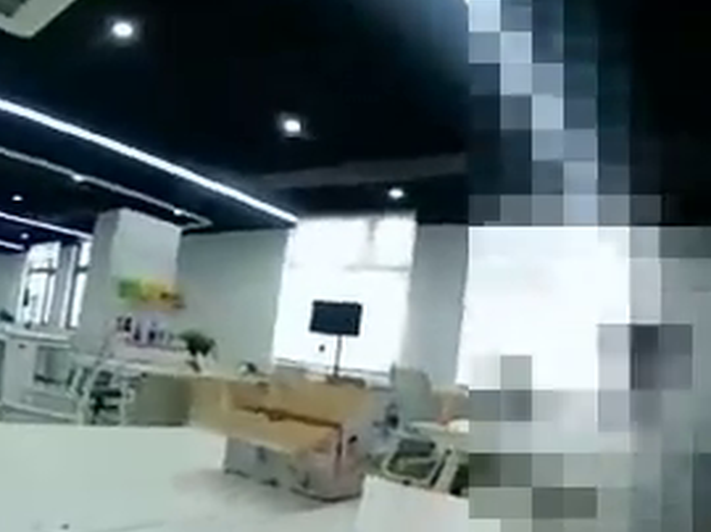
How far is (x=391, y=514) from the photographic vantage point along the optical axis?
0.834 m

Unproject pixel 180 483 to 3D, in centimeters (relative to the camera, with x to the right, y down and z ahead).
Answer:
(-29.0, 35.7, 83.8)

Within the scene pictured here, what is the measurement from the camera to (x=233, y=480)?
92.0cm

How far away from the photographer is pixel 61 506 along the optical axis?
59.2cm

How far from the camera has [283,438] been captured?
84.1 centimetres

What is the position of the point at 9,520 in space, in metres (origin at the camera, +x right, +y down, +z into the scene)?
(-0.400, 0.284, 0.501)

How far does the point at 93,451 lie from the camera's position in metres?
0.932

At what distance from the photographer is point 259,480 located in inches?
36.53

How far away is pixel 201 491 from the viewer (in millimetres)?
818

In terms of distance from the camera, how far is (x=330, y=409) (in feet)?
3.241

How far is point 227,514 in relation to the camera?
28.01 inches
